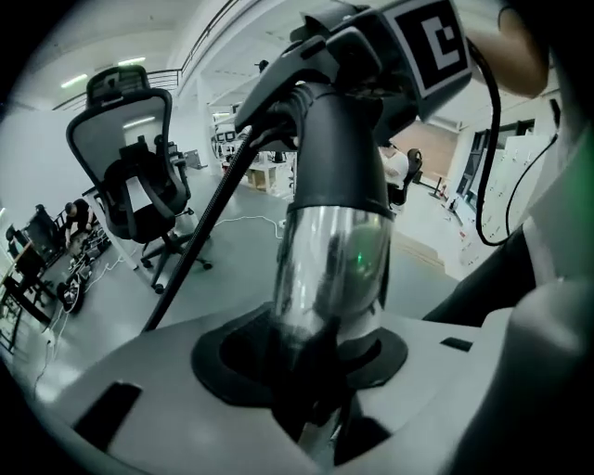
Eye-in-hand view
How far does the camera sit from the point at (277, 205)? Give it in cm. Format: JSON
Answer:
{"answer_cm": 174.5}
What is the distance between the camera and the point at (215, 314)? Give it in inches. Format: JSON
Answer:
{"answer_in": 27.3}
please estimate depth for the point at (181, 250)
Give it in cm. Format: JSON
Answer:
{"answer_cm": 90.1}
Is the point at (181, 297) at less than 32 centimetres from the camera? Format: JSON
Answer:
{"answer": false}
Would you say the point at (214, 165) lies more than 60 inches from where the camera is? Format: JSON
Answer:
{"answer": true}
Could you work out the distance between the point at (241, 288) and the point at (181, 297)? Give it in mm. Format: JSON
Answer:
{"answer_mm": 438}
